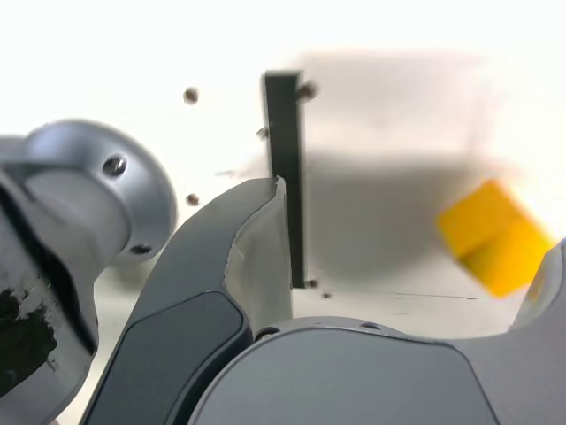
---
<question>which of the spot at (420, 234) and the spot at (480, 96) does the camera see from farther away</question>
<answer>the spot at (420, 234)</answer>
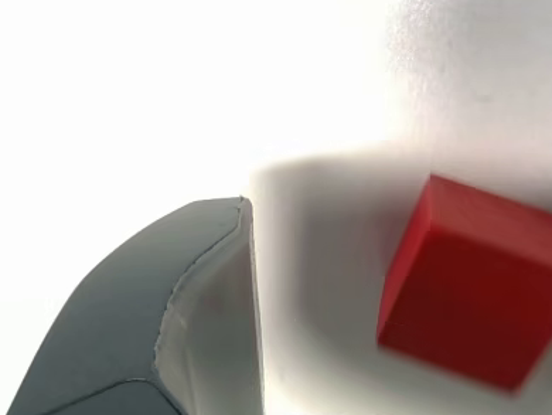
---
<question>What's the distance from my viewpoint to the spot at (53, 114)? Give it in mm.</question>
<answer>about 186 mm</answer>
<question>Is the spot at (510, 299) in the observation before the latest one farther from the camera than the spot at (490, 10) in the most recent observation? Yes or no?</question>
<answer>yes</answer>
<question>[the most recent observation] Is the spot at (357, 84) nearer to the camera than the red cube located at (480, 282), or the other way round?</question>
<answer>the red cube located at (480, 282)</answer>
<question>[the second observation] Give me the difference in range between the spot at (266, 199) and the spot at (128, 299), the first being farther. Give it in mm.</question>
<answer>about 92 mm</answer>
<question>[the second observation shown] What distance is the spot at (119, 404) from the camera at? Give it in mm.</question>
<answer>about 69 mm</answer>
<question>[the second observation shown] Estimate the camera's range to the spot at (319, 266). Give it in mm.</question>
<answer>about 183 mm</answer>
